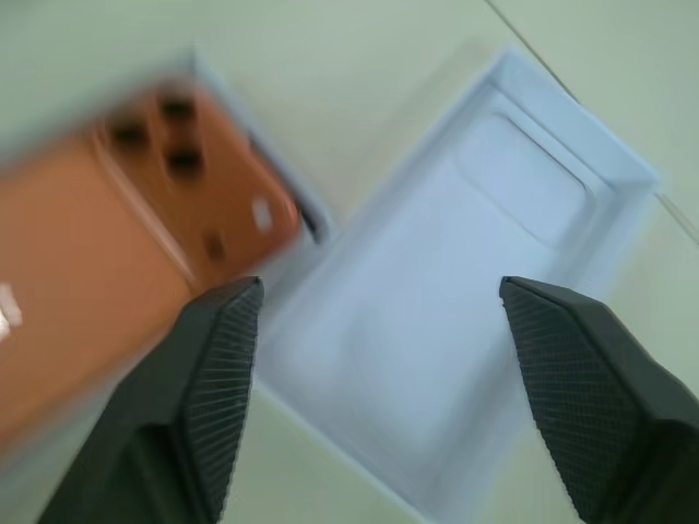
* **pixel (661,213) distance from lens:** 26 centimetres.
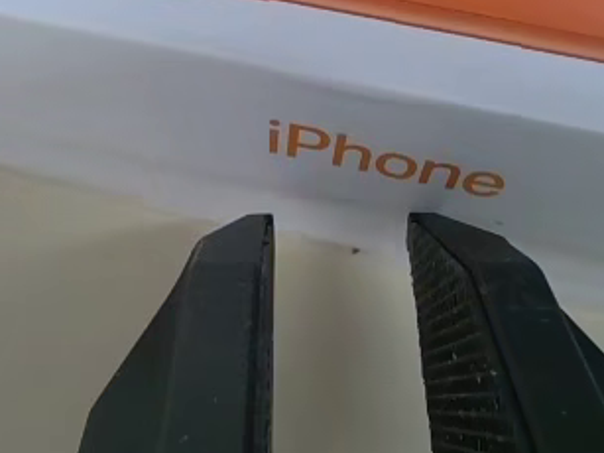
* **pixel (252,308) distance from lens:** 7 centimetres.
